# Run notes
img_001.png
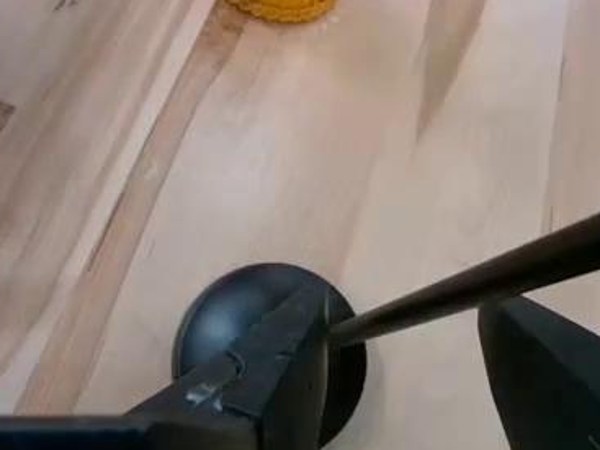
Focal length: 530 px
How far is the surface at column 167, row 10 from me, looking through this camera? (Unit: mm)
~218 mm
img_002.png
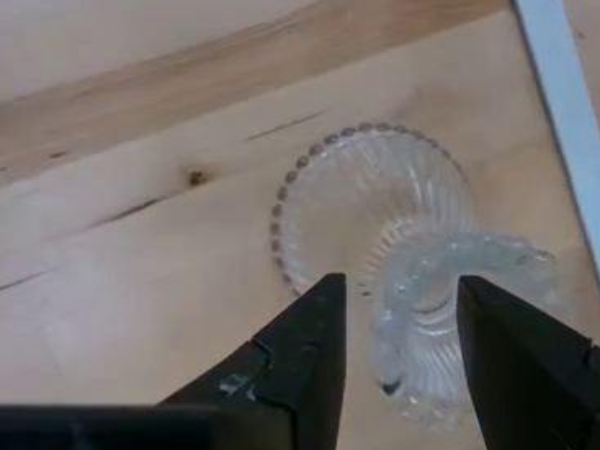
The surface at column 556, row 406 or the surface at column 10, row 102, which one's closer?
the surface at column 556, row 406
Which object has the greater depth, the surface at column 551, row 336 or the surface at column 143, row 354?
the surface at column 143, row 354
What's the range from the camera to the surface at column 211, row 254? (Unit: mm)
~175 mm
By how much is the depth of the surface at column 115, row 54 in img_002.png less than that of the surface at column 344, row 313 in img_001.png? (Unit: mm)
44 mm
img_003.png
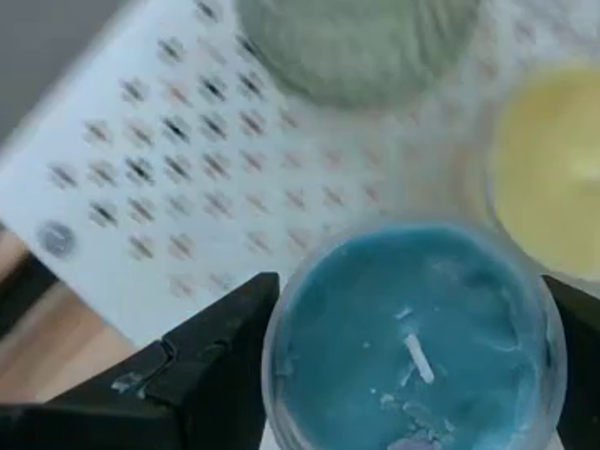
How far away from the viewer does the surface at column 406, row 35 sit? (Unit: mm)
~146 mm
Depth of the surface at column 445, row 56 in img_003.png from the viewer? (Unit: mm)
~144 mm
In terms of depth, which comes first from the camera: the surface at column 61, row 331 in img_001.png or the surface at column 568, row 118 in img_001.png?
the surface at column 61, row 331 in img_001.png
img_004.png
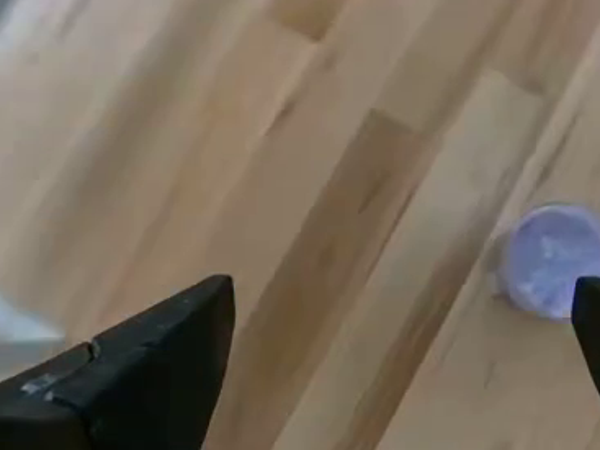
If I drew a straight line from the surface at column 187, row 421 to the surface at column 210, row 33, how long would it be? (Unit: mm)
~262 mm
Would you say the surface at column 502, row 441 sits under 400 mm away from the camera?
yes
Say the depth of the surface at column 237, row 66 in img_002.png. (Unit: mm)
~163 mm
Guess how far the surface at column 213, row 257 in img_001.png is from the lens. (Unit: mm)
~202 mm
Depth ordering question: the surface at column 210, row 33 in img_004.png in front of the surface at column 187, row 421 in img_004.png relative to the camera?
no
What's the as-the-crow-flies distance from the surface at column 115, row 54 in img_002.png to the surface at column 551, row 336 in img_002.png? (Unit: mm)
~142 mm
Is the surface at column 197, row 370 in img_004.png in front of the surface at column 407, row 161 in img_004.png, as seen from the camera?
yes
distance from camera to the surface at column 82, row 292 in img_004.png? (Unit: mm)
~291 mm
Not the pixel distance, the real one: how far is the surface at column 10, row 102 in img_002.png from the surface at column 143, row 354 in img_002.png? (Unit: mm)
~87 mm
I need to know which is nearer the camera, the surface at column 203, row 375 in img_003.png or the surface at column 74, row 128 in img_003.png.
the surface at column 203, row 375 in img_003.png
